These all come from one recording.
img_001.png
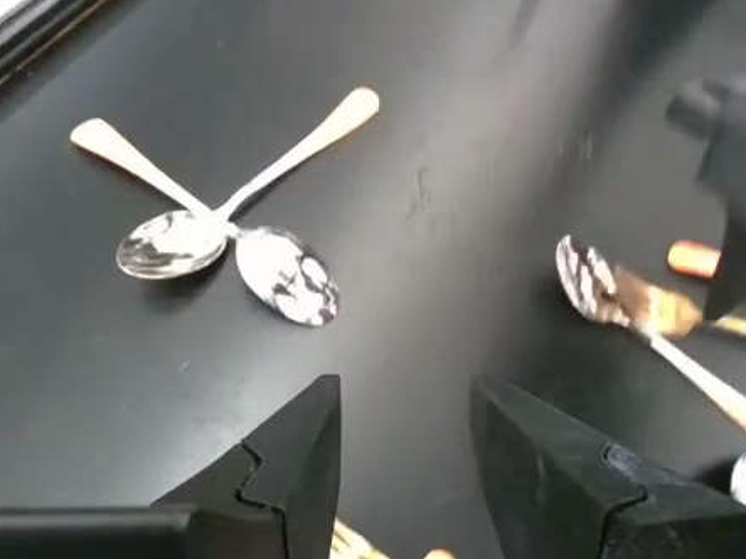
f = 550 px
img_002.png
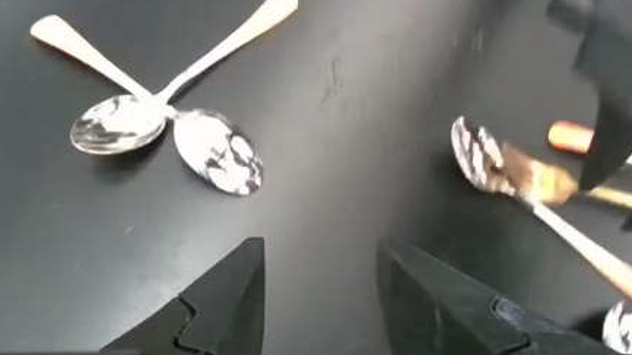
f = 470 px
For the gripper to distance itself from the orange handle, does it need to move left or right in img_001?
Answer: left
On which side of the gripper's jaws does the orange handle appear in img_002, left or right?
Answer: right
